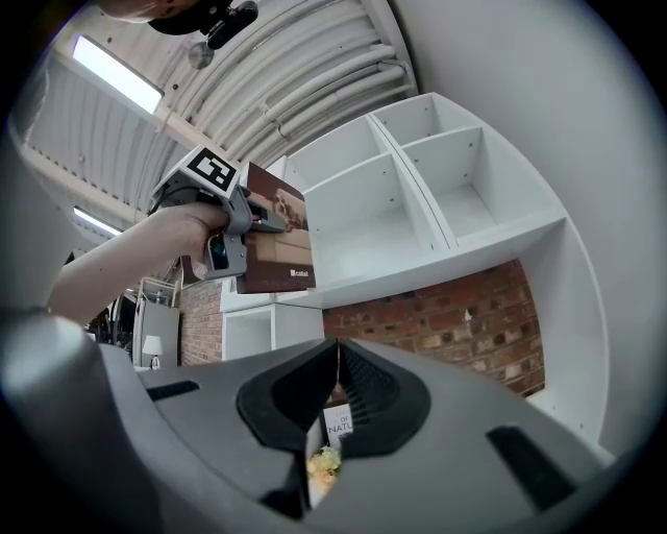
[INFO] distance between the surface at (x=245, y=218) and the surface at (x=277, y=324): 289mm
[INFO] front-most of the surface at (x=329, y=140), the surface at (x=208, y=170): the surface at (x=208, y=170)
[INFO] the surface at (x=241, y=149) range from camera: 1072mm
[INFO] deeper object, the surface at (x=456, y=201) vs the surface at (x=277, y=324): the surface at (x=456, y=201)
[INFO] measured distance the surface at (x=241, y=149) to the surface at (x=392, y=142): 1375mm
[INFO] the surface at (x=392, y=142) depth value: 371mm
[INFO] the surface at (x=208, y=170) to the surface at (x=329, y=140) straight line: 627mm
